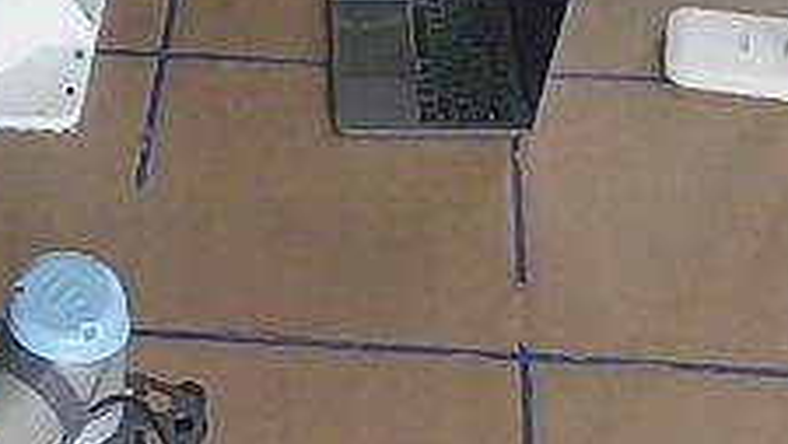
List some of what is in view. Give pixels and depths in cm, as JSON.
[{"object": "grey open laptop", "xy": [443, 47], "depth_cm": 147.4}, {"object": "white desk lamp", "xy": [723, 50], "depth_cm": 145.4}]
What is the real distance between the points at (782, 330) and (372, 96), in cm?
49.8
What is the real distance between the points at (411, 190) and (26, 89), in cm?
44.5
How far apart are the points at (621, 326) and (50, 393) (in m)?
0.659
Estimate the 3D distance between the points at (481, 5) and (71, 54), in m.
0.482
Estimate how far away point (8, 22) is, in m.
1.412
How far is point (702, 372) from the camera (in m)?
1.225
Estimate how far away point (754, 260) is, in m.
1.308
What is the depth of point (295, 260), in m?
1.303
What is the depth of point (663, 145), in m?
1.404
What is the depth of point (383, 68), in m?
1.455
